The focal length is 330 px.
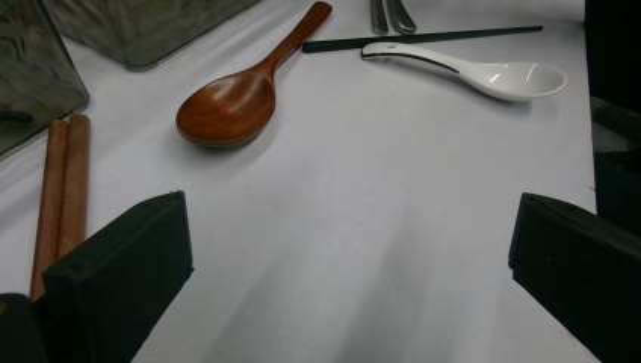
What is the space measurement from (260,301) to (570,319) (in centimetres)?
9.5

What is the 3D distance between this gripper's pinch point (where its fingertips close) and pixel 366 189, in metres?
0.053

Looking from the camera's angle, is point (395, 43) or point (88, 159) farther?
point (395, 43)

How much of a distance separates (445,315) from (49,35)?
204 millimetres

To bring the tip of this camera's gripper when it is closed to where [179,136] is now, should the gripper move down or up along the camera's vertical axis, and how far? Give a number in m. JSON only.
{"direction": "up", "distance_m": 0.029}

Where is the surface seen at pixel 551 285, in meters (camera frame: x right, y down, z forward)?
(0.048, 0.022, 0.067)

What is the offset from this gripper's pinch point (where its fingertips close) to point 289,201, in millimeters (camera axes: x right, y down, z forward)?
(-24, 3, 40)

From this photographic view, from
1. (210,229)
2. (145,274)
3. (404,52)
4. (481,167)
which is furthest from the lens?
(404,52)

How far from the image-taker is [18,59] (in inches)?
5.25

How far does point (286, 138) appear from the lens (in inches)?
6.97

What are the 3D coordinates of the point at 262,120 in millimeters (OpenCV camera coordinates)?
(-29, -31, 170)

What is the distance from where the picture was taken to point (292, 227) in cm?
14.5

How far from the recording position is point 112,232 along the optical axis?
67 millimetres

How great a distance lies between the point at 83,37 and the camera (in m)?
0.192

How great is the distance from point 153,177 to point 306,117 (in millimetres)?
86

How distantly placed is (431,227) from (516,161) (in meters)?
0.080

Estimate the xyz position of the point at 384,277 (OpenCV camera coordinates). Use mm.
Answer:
(28, 41, 137)

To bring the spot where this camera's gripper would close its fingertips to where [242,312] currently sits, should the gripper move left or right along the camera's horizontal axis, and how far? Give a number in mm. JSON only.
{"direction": "left", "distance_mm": 39}

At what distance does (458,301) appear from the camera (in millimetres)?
135

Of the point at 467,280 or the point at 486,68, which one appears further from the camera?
the point at 486,68

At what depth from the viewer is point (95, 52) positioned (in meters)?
0.198

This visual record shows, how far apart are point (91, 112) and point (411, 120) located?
0.586 ft

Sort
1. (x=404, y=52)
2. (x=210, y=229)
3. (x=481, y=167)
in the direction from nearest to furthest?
(x=210, y=229) < (x=481, y=167) < (x=404, y=52)

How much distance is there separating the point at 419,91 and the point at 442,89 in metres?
0.018

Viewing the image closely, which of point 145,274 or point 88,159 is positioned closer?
point 145,274

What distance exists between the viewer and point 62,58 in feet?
0.491

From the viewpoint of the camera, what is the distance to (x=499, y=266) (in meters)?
0.147
